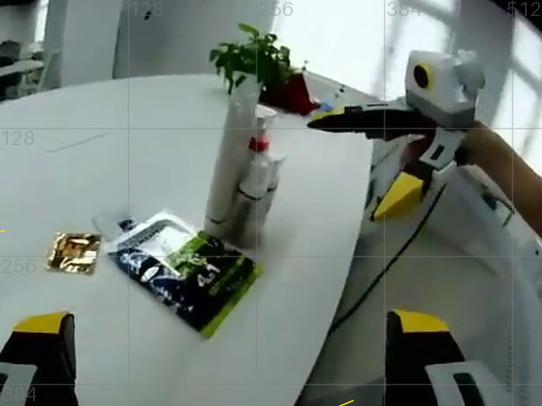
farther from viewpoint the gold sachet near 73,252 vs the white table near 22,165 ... The white table
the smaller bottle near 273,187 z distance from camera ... 31.7 centimetres
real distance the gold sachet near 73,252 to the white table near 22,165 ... 27.9 centimetres
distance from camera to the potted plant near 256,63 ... 94.0 centimetres
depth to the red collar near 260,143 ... 30.3 centimetres
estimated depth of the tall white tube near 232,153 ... 26.3 centimetres
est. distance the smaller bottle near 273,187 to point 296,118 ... 82.1 centimetres
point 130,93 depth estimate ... 80.0 centimetres
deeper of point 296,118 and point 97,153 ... Point 296,118
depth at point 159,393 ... 15.4 centimetres
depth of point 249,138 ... 28.0 centimetres
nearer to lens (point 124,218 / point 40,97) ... Point 124,218
